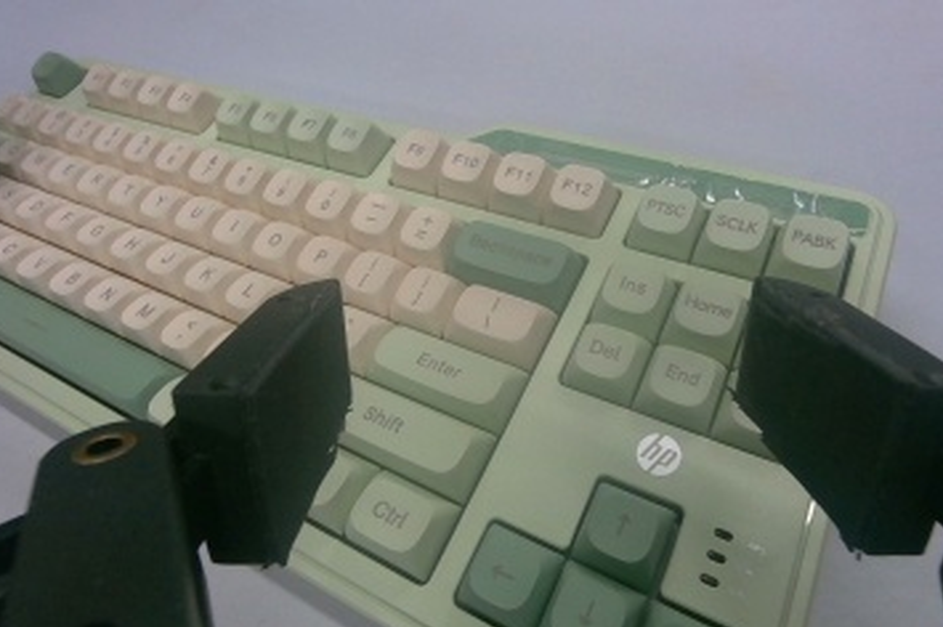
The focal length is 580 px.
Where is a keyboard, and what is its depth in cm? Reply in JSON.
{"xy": [556, 498], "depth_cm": 13.2}
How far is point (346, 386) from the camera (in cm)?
9.7
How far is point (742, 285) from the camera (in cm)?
14.9
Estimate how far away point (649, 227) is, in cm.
15.6
